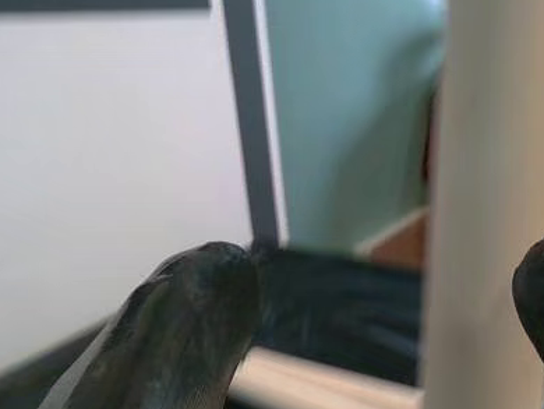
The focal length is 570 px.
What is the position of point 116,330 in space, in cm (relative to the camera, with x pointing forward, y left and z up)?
(7.1, 1.9, -1.5)

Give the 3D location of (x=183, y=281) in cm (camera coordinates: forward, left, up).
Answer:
(8.0, 1.2, -1.1)

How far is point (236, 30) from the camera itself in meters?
1.047

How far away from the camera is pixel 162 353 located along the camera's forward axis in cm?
6.8

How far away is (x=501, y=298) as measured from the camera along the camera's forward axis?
0.109m

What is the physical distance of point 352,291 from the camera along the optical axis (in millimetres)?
848

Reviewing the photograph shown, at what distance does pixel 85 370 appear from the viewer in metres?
0.065

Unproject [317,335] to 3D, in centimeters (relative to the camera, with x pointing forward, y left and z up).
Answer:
(75.2, -6.2, -17.7)

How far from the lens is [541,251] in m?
0.089

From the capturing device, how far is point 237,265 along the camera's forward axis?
0.092 m

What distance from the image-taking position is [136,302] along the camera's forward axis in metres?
0.076

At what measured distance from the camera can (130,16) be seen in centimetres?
89.0
